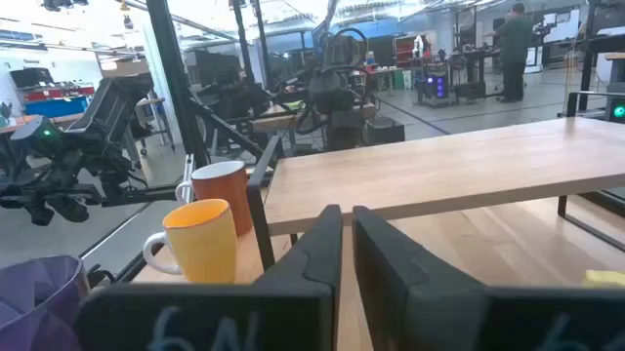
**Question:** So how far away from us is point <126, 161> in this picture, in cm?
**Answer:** 82.7 centimetres

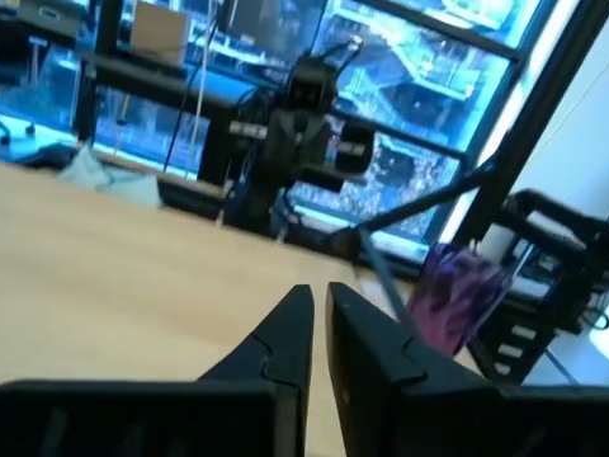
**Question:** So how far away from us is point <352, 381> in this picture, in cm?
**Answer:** 8.1 centimetres

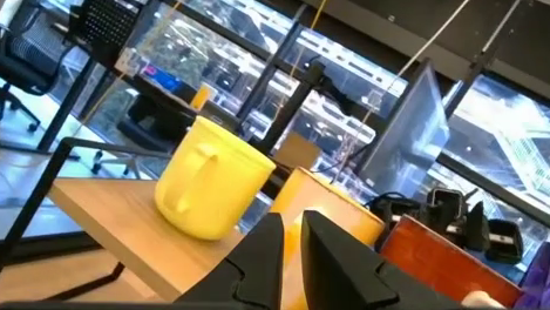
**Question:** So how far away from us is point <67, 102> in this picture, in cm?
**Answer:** 315.8 centimetres

